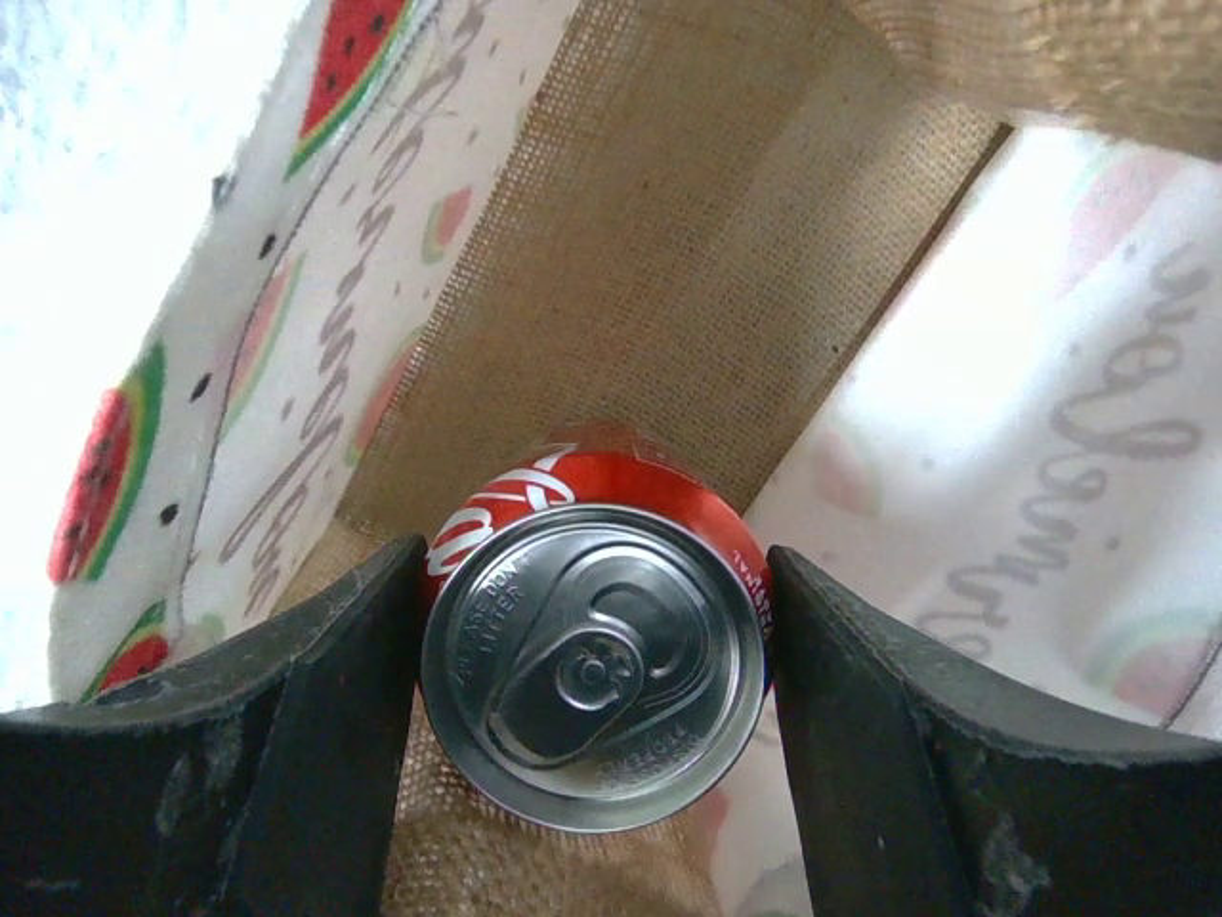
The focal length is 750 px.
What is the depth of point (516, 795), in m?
0.12
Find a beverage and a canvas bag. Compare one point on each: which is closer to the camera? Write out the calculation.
Beverage: pixel (596, 667), depth ≈ 11.6 cm
Canvas bag: pixel (684, 119), depth ≈ 20.7 cm
Comparison: 11.6 < 20.7
Closer to the camera: beverage
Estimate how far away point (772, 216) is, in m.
0.21
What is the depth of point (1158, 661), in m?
0.23
